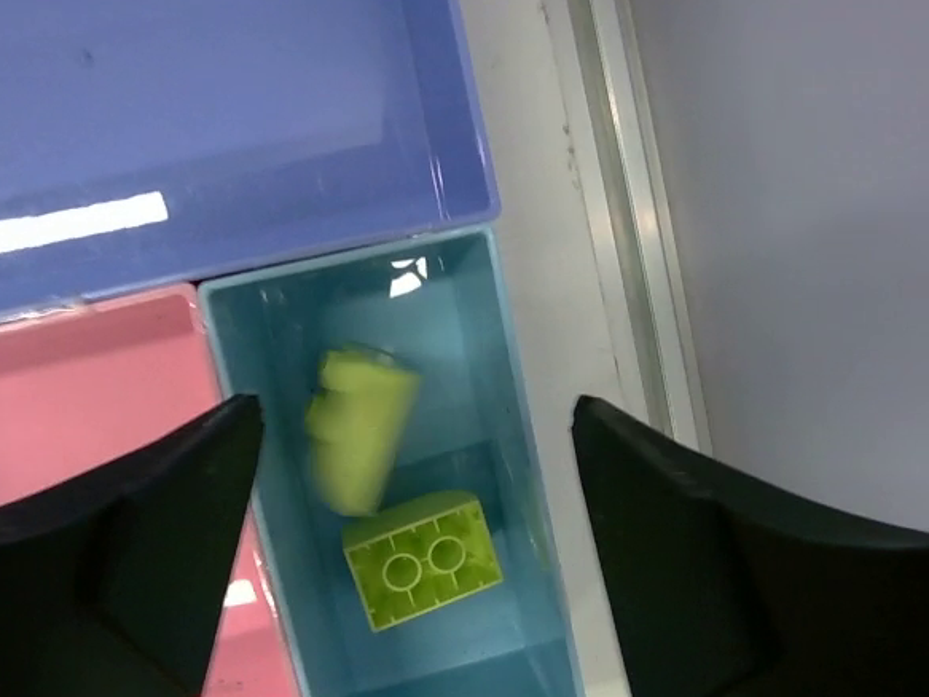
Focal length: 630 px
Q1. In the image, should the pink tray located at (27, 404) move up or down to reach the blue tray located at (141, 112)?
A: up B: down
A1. A: up

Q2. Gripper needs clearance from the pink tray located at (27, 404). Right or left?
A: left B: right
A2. B: right

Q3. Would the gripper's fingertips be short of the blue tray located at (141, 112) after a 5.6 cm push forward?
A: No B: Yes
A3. B: Yes

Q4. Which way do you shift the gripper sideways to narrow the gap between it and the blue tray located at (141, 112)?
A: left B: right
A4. A: left

